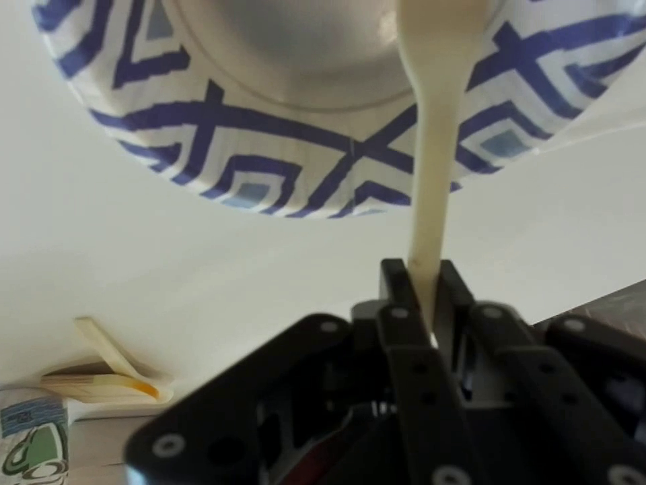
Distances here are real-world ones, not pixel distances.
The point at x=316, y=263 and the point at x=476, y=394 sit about 161 millimeters from each other.
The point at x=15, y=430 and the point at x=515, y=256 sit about 358 millimeters from each other.
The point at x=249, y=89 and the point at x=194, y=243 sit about 104 millimeters from each other.
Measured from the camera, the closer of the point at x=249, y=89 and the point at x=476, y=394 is the point at x=476, y=394.
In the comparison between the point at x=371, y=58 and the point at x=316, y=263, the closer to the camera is the point at x=371, y=58.
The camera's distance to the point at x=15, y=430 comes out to 345 millimeters.
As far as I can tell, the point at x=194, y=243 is 240 millimeters from the camera.
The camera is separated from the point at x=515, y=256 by 308 millimeters.
